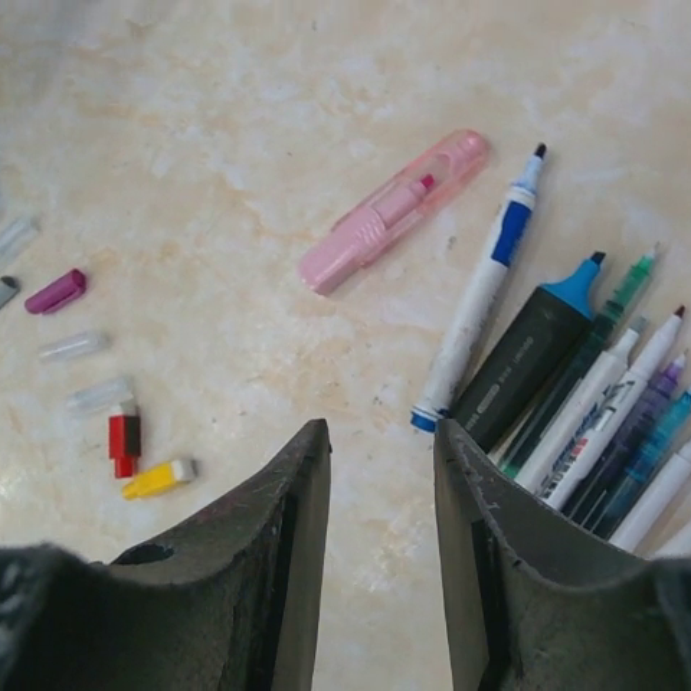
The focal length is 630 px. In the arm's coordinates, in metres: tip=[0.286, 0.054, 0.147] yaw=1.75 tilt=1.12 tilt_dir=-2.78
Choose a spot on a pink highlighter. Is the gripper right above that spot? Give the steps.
Pink highlighter: at (438, 173)
Going straight down, the gripper lands at: (490, 459)
Gap right in the picture ≈ -0.019 m
Gap up in the picture ≈ 0.134 m
Picture right, in the arm's axes = (cos(yaw), sin(yaw)) = (cos(1.75), sin(1.75)) = (-0.178, 0.984)
Picture up, in the arm's axes = (-sin(yaw), cos(yaw)) = (-0.984, -0.178)
Move = gap right × picture right + gap up × picture up = -0.019 × (-0.178, 0.984) + 0.134 × (-0.984, -0.178) = (-0.128, -0.043) m
Target = tip + move = (0.286, 0.054) + (-0.128, -0.043) = (0.158, 0.011) m
Distance to move = √((-0.128)² + (-0.043)²) = 0.135 m
Lined up (within 0.02 m)? 0.135 ≥ 0.02, so no
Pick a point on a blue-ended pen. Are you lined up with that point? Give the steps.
Blue-ended pen: at (459, 341)
Going straight down, the gripper lands at: (490, 459)
Gap right in the picture ≈ -0.009 m
Gap up in the picture ≈ 0.049 m
Picture right, in the arm's axes = (cos(yaw), sin(yaw)) = (cos(1.75), sin(1.75)) = (-0.178, 0.984)
Picture up, in the arm's axes = (-sin(yaw), cos(yaw)) = (-0.984, -0.178)
Move = gap right × picture right + gap up × picture up = -0.009 × (-0.178, 0.984) + 0.049 × (-0.984, -0.178) = (-0.047, -0.018) m
Target = tip + move = (0.286, 0.054) + (-0.047, -0.018) = (0.239, 0.036) m
Distance to move = √((-0.047)² + (-0.018)²) = 0.050 m
Lined up (within 0.02 m)? 0.050 ≥ 0.02, so no
